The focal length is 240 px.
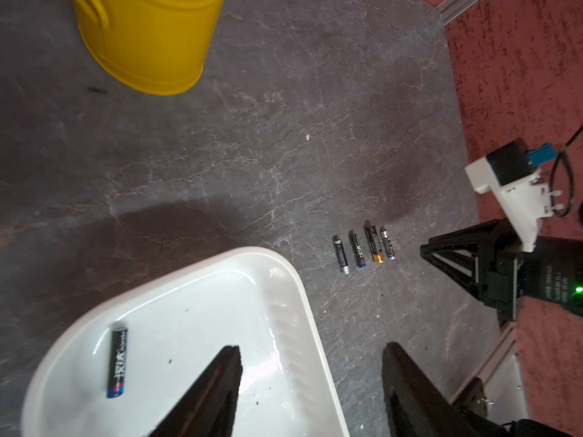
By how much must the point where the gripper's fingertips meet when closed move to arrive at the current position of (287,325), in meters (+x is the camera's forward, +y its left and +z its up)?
(0.137, 0.011, -0.044)

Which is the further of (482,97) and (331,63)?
(482,97)

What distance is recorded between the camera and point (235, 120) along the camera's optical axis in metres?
0.262

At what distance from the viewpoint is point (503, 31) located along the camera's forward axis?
0.493 meters

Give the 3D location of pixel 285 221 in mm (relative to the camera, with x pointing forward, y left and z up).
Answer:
(280, 5, -4)

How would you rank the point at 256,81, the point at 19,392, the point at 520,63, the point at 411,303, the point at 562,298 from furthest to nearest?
1. the point at 520,63
2. the point at 411,303
3. the point at 256,81
4. the point at 562,298
5. the point at 19,392

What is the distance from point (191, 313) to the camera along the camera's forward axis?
0.220m

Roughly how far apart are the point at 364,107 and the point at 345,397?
14.71 inches

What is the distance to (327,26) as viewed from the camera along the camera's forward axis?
345mm

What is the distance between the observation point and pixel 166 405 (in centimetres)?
20.5

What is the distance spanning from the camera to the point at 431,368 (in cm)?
39.0

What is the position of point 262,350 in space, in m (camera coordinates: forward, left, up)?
(0.248, 0.027, -0.123)

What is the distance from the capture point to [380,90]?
394mm

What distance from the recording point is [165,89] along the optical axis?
22.3 cm

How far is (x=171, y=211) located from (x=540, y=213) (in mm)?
331

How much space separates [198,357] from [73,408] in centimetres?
8.0

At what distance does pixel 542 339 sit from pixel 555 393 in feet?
0.388

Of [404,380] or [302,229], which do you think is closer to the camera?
[404,380]

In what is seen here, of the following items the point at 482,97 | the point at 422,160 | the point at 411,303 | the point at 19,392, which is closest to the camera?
the point at 19,392

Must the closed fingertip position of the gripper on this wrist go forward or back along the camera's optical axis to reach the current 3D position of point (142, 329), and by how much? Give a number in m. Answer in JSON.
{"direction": "forward", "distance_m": 0.107}

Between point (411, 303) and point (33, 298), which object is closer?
point (33, 298)

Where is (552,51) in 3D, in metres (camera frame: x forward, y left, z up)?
(0.438, -0.512, 0.307)

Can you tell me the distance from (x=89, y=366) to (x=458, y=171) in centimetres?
62.9

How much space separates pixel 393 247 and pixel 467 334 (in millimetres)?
267

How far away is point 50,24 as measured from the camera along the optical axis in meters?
0.197

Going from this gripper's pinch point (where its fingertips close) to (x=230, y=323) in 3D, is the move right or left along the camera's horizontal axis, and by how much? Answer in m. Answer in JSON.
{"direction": "left", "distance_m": 0.063}

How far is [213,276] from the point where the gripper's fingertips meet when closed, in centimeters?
15.7
